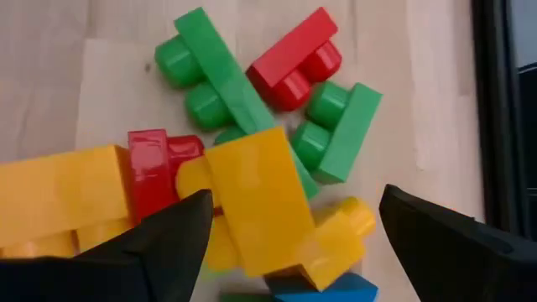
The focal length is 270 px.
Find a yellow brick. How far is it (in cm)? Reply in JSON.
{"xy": [258, 190], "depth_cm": 12.2}
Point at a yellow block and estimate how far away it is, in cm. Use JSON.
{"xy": [64, 194], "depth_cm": 12.8}
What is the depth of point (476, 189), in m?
0.219
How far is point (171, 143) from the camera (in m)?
0.148
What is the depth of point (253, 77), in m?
0.166
